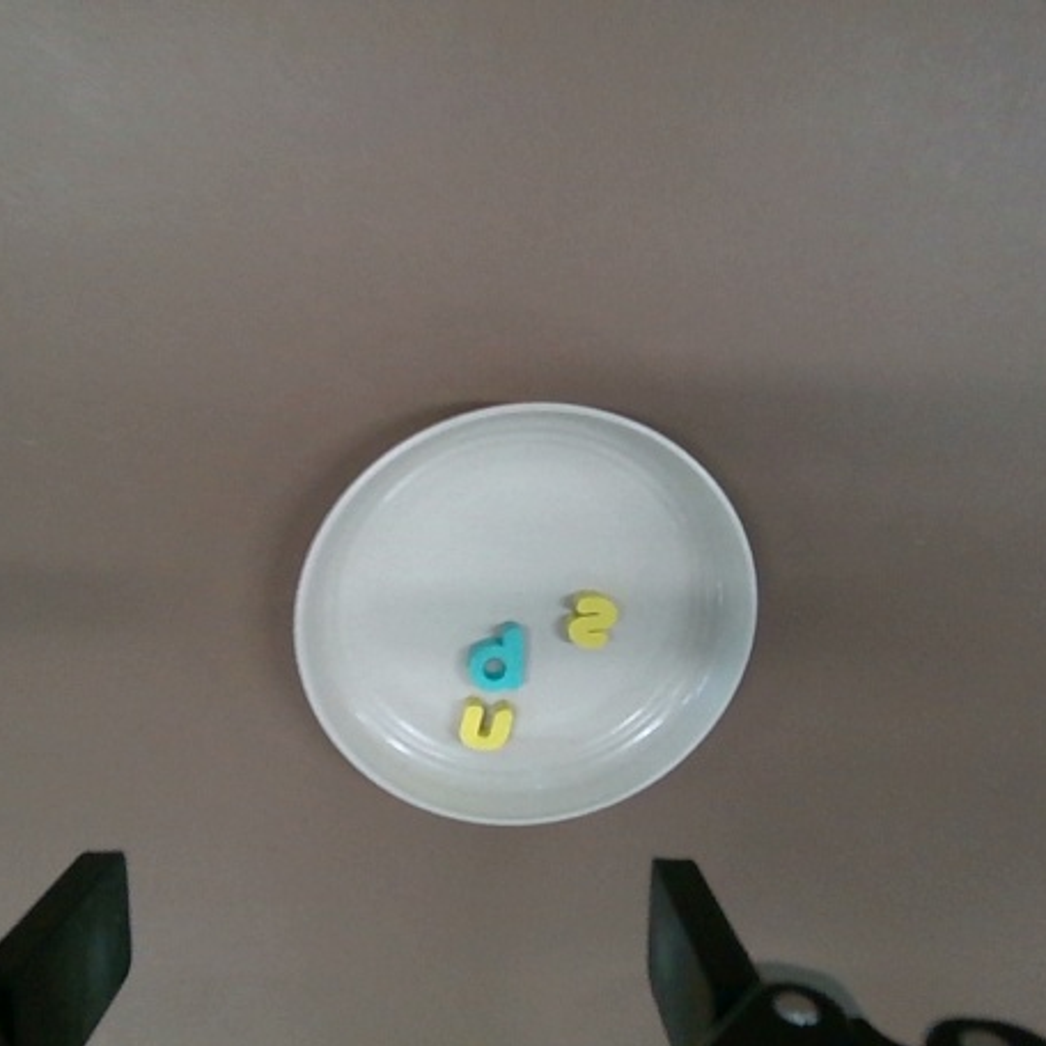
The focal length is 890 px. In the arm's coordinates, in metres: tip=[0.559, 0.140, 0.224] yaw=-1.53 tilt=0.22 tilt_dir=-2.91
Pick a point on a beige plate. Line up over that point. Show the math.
Beige plate: pixel (379, 492)
Going straight down, the gripper lands at: (400, 523)
Error right in the image ≈ -0.008 m
Error up in the image ≈ 0.015 m
Image right, in the arm's axes = (cos(yaw), sin(yaw)) = (cos(-1.53), sin(-1.53)) = (0.041, -0.999)
Image up, in the arm's axes = (-sin(yaw), cos(yaw)) = (0.999, 0.041)
Move = error right * image right + error up * image up = -0.008 * (0.041, -0.999) + 0.015 * (0.999, 0.041) = (0.015, 0.009) m
New position = tip + move = (0.559, 0.140) + (0.015, 0.009) = (0.574, 0.149) m
Length of the move = sqrt(0.015^2 + 0.009^2) = 0.017 m
Lined up already (within 0.02 m)? 0.017 < 0.02, so yes
